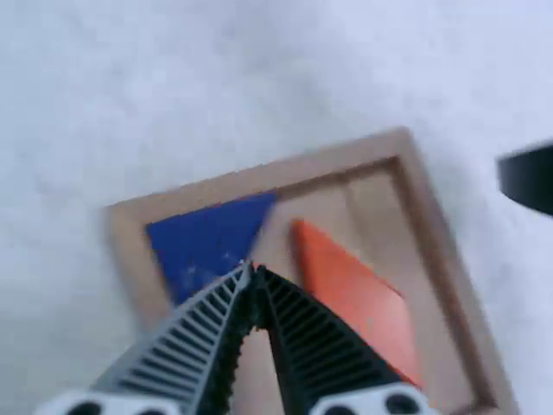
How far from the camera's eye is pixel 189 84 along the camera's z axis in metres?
0.160

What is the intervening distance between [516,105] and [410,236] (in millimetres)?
86

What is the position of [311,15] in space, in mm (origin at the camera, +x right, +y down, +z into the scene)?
(16, -86, 174)

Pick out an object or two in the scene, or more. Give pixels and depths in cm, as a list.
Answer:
- blue triangle (206, 243): 15.2 cm

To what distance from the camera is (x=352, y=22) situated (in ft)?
0.584

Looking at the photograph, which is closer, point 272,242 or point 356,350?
point 356,350

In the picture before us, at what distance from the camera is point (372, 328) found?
160mm

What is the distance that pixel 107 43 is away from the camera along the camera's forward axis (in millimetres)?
155

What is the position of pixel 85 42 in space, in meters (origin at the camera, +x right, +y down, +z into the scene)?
(-0.075, -0.065, 0.154)

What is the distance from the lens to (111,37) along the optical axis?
0.156 m

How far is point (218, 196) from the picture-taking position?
0.156 metres

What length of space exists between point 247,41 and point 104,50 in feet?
0.188

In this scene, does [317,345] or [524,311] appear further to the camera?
[524,311]

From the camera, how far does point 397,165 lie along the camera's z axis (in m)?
0.174

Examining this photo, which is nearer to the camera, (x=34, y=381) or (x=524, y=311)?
(x=34, y=381)

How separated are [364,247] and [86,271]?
0.110 meters

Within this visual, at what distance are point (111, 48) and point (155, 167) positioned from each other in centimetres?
5.0

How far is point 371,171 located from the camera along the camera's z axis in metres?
0.173
